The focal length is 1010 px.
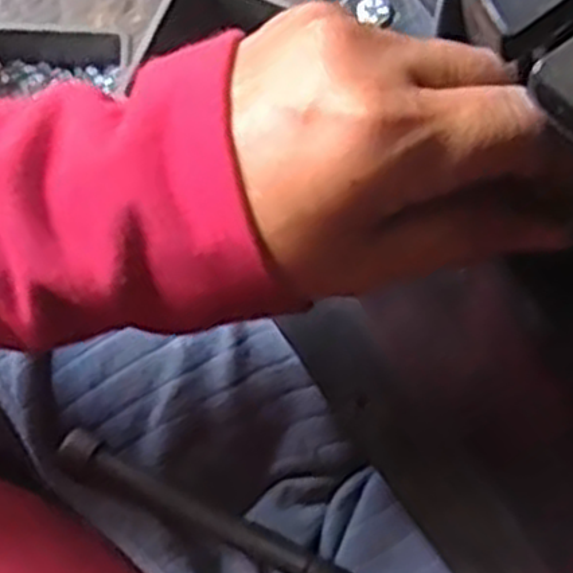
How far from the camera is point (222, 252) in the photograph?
0.247 metres

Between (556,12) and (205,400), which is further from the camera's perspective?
(205,400)

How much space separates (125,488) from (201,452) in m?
0.031

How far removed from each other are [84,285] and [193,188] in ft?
0.124

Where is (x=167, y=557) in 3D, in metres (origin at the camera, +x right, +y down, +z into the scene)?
(-0.044, 0.101, 0.379)

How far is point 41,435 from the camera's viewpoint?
392mm

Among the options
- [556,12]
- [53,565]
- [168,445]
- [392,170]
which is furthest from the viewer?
[168,445]

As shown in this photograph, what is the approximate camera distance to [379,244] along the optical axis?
0.857 ft

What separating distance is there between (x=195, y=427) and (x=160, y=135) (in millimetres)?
168

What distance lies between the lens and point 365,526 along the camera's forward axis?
383 millimetres

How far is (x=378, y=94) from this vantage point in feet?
0.761

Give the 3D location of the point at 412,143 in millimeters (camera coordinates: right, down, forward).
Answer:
(29, -33, 234)

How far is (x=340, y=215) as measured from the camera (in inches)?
9.55

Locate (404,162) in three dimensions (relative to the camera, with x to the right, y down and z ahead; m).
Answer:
(0.027, -0.029, 0.235)

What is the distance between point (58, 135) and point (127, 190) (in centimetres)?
3.1

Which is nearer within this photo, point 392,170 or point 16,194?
point 392,170

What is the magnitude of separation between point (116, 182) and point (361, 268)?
0.065 meters

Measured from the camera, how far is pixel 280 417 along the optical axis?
397 millimetres

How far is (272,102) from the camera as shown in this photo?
24.5cm

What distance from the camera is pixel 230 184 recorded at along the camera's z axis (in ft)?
0.808

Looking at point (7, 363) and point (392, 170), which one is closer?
point (392, 170)

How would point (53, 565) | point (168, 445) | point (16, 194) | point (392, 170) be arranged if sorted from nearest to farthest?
1. point (392, 170)
2. point (16, 194)
3. point (53, 565)
4. point (168, 445)

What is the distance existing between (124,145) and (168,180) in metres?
0.016
